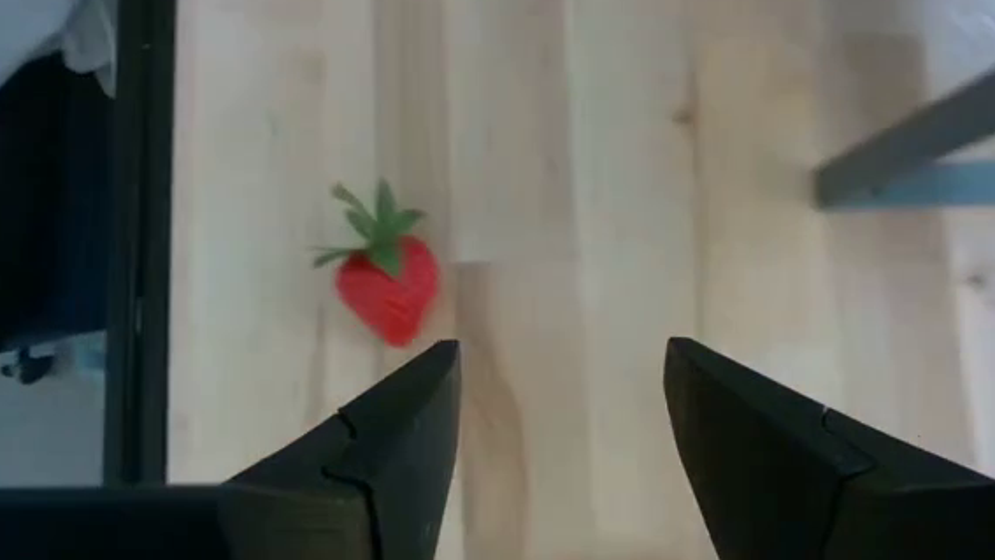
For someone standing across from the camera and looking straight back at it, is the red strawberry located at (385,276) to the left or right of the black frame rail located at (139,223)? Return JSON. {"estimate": "left"}
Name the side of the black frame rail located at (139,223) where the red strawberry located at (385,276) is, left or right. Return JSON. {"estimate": "right"}
